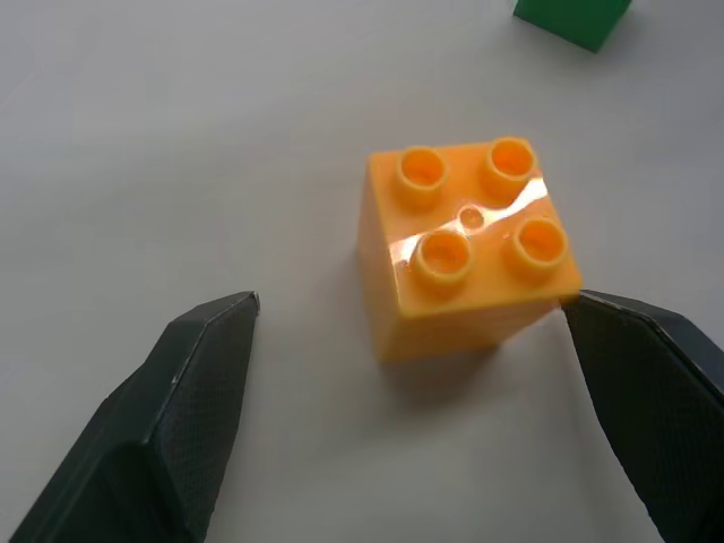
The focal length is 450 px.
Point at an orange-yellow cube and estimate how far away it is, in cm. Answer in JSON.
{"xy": [466, 259], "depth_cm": 7.4}
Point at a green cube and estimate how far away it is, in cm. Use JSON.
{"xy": [584, 23], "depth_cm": 14.0}
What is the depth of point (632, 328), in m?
0.07
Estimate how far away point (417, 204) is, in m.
0.08
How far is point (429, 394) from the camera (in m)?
0.10
